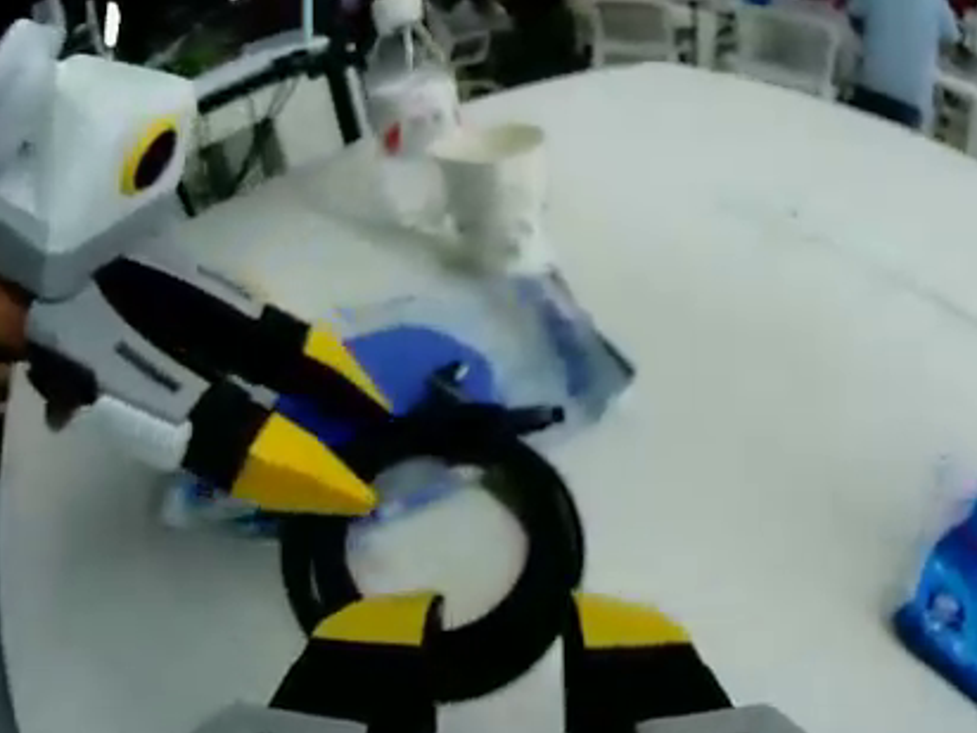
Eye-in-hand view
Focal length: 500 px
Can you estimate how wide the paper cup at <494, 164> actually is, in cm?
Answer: Somewhere near 5.6 cm.
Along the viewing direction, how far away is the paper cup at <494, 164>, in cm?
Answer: Close to 24.3 cm.
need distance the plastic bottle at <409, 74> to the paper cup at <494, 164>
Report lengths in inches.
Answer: Best guess: 4.3 in.
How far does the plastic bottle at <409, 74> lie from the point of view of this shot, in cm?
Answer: I'd estimate 28.2 cm.
